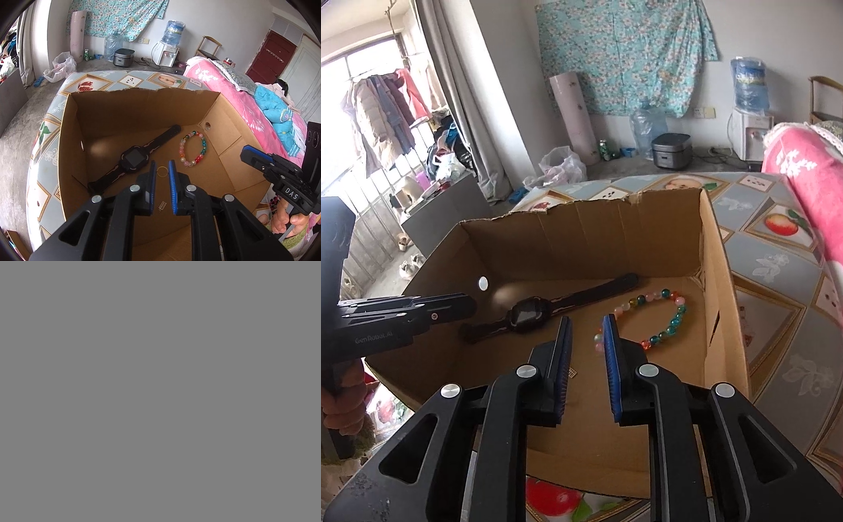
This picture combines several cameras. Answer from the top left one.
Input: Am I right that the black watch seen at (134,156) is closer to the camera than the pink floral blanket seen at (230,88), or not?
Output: yes
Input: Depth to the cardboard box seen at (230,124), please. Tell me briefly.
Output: Roughly 238 mm from the viewpoint.
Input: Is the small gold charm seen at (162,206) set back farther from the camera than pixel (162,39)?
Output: no
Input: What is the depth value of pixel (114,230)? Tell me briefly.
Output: 43 mm.
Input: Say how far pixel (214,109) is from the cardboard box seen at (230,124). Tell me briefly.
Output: Around 57 mm.
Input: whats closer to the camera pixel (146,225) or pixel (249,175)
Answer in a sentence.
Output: Pixel (146,225) is closer.
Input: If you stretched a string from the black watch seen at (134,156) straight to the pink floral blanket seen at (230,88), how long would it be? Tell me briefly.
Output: Roughly 577 mm in a straight line.
